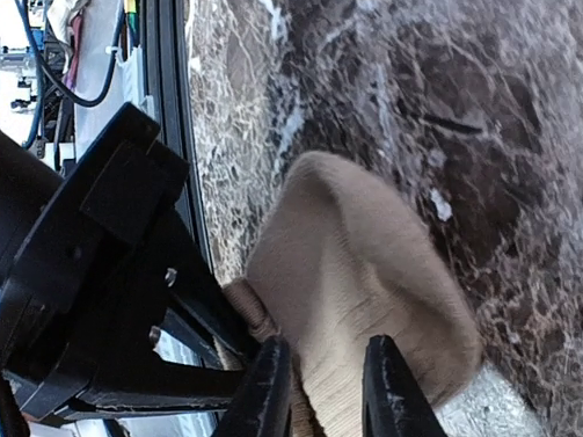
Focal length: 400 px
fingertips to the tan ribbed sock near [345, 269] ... 4 cm
